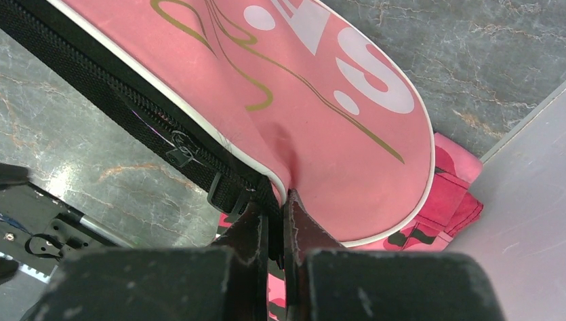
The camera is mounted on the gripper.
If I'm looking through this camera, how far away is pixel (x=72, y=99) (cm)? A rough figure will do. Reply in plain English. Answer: Looking through the camera, pixel (x=72, y=99) is about 32 centimeters away.
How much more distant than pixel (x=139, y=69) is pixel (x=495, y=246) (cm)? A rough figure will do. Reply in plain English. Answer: The depth of pixel (x=495, y=246) exceeds that of pixel (x=139, y=69) by 22 centimeters.
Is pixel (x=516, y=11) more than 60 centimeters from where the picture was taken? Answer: No
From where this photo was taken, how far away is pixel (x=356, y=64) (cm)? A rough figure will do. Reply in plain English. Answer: Measured from the camera, pixel (x=356, y=64) is 23 centimeters away.
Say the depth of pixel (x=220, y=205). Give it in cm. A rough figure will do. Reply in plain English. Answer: The camera is separated from pixel (x=220, y=205) by 16 centimeters.
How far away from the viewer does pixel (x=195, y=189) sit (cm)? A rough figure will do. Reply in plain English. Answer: From the lens, pixel (x=195, y=189) is about 36 centimeters away.
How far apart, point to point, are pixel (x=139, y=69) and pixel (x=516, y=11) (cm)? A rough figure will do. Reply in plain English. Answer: The 3D distance between pixel (x=139, y=69) and pixel (x=516, y=11) comes to 36 centimeters.
